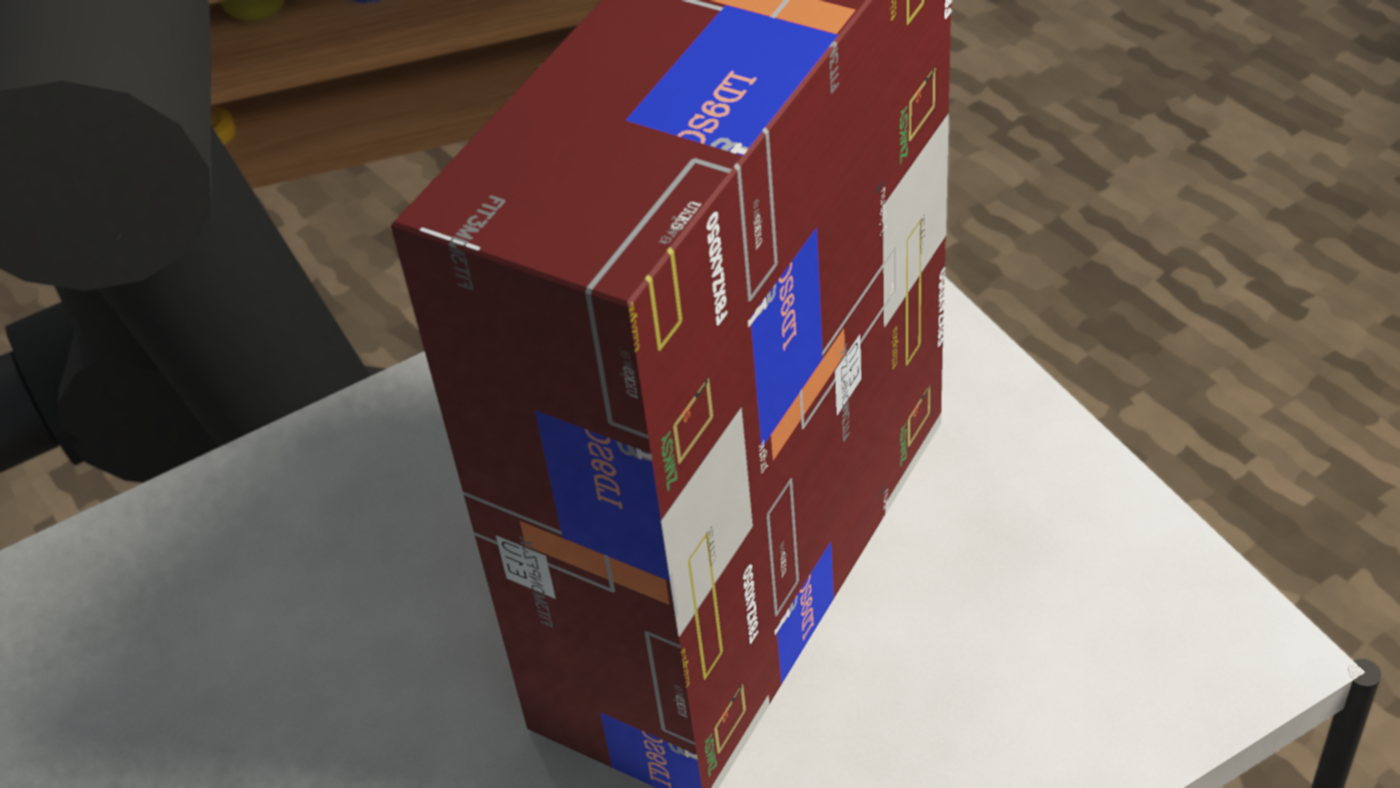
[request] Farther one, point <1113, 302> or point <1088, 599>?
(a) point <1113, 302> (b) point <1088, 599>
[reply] a
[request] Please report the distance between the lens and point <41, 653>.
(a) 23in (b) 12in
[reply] a
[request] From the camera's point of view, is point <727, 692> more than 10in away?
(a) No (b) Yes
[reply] b
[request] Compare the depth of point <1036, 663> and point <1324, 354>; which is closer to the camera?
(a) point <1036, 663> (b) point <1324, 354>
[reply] a
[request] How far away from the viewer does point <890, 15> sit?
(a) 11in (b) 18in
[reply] b
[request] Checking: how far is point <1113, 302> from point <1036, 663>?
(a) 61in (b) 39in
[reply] a
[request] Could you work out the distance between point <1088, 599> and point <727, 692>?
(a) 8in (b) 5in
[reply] b
